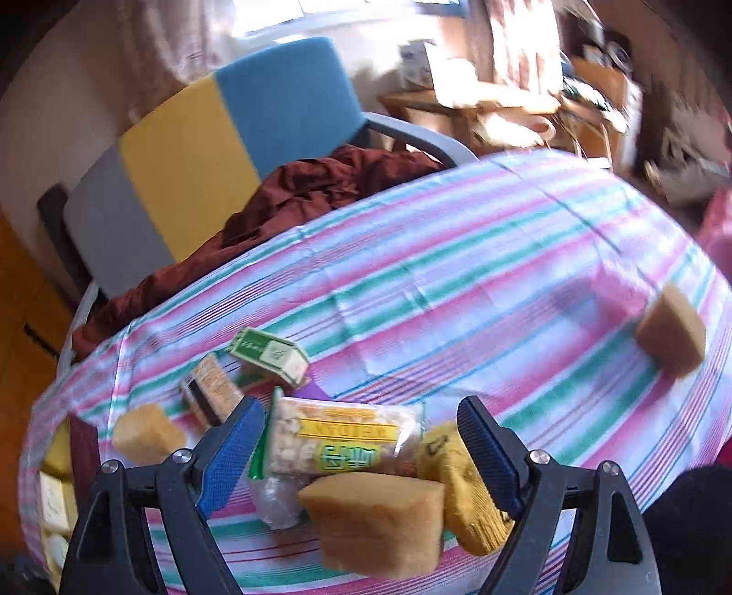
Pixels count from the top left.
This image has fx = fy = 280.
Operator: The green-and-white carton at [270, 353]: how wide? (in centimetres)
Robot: 2.9
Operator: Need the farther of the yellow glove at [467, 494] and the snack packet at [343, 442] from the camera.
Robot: snack packet
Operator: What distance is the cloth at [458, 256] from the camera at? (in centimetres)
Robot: 27.4
